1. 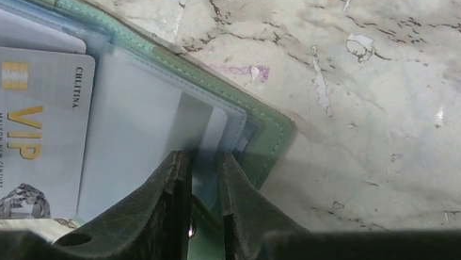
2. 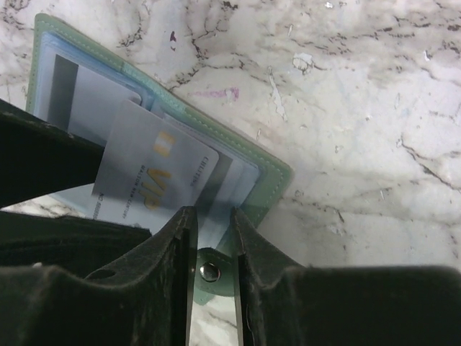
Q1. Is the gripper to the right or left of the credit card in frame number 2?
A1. right

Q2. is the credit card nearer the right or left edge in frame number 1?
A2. left

